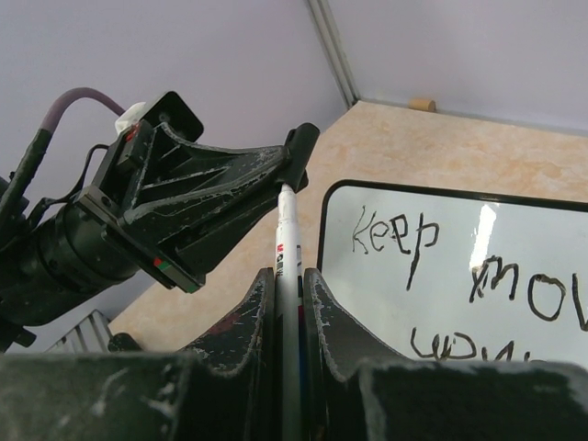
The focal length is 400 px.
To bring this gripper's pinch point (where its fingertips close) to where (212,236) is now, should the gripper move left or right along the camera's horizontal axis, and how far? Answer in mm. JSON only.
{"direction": "left", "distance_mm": 41}

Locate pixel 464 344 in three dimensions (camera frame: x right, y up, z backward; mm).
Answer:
(120, -88, -275)

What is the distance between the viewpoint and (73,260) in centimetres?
22.9

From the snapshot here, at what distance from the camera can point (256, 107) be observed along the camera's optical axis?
835 millimetres

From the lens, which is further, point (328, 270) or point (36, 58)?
point (36, 58)

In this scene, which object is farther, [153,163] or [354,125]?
[354,125]

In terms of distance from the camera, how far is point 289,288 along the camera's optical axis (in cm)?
11.8

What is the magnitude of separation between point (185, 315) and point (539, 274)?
1.808 ft

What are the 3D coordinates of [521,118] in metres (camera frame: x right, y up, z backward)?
(0.386, 0.172, -0.660)

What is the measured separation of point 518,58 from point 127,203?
2.062 feet

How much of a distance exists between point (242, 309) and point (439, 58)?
73.7cm

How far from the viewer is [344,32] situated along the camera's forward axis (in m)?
0.843

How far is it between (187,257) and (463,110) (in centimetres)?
69.5

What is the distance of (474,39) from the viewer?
2.066 feet

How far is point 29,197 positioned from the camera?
2.119ft

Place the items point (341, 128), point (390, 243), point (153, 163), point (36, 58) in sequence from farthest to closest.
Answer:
point (341, 128) → point (36, 58) → point (390, 243) → point (153, 163)

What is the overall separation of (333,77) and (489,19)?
39.3cm

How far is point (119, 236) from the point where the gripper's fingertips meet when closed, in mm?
105

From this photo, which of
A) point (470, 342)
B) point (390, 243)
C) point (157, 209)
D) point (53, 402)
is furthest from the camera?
point (390, 243)

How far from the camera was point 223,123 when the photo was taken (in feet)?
2.633

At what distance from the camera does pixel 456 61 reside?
68.5 cm

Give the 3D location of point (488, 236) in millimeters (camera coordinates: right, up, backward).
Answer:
(130, -11, -261)

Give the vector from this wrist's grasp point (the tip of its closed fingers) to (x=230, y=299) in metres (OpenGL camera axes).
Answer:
(-0.103, -0.106, -0.496)

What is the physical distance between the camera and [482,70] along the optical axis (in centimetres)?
65.7

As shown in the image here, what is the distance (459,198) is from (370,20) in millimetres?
617

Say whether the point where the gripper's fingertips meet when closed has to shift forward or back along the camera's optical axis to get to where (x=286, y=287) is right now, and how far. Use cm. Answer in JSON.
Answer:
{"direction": "back", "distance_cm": 3.1}

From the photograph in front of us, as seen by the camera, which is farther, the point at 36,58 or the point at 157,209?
the point at 36,58
